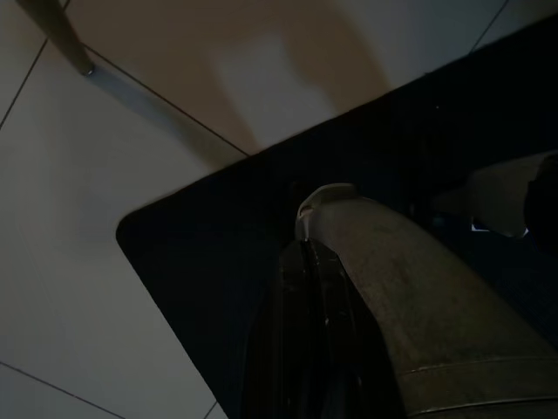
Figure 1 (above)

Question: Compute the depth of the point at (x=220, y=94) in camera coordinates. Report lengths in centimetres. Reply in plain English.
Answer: The point at (x=220, y=94) is at a depth of 60.1 cm.

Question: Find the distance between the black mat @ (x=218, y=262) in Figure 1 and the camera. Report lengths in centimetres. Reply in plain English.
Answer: The picture puts the black mat @ (x=218, y=262) in Figure 1 at a depth of 64.6 cm.

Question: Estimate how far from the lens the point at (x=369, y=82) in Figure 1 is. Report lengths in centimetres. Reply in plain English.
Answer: The camera is separated from the point at (x=369, y=82) in Figure 1 by 62.2 cm.

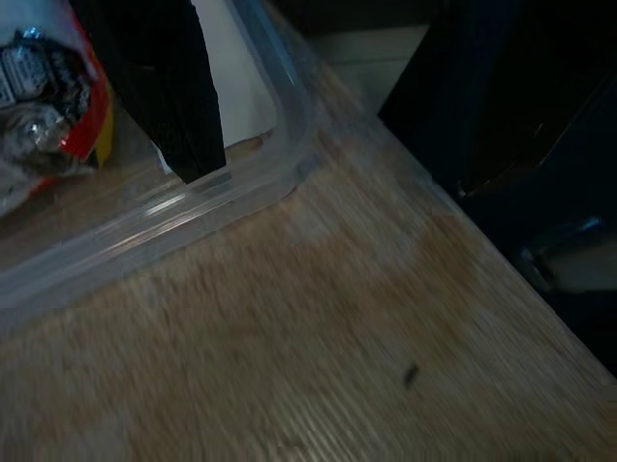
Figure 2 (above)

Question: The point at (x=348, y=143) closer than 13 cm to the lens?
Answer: No.

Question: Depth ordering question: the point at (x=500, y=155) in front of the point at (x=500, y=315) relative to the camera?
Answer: Yes.

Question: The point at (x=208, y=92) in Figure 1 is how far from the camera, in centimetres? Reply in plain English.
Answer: The distance from the camera to the point at (x=208, y=92) in Figure 1 is 59.8 cm.

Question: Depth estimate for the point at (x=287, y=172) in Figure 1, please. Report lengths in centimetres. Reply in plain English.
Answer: From where the picture was taken, the point at (x=287, y=172) in Figure 1 is about 63.5 cm away.

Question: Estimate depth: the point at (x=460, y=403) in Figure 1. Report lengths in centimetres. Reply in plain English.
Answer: The depth of the point at (x=460, y=403) in Figure 1 is 8.6 cm.

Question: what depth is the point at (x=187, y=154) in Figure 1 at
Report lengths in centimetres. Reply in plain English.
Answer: The z-distance from the camera to the point at (x=187, y=154) in Figure 1 is 61.4 cm.

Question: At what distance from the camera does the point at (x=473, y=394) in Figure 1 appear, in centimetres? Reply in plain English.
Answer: From the lens, the point at (x=473, y=394) in Figure 1 is about 8.8 cm away.

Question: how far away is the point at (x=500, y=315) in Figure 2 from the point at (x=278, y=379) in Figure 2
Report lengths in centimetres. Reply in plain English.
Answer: The estimated distance from the point at (x=500, y=315) in Figure 2 to the point at (x=278, y=379) in Figure 2 is 8.8 cm.

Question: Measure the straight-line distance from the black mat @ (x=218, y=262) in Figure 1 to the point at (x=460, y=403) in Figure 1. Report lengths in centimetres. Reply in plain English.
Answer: Between the black mat @ (x=218, y=262) in Figure 1 and the point at (x=460, y=403) in Figure 1, the distance is 58.4 cm.

